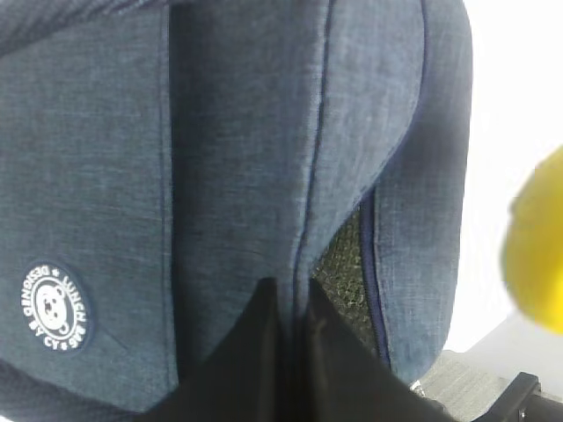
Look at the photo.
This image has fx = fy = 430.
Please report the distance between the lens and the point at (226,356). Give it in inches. Around 3.2in.
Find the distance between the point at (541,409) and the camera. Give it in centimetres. Around 48.7cm.
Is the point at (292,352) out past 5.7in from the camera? No.
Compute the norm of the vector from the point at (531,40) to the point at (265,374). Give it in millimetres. Around 670mm.
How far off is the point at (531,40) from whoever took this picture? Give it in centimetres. Around 59.6cm.
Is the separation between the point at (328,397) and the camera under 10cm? Yes.
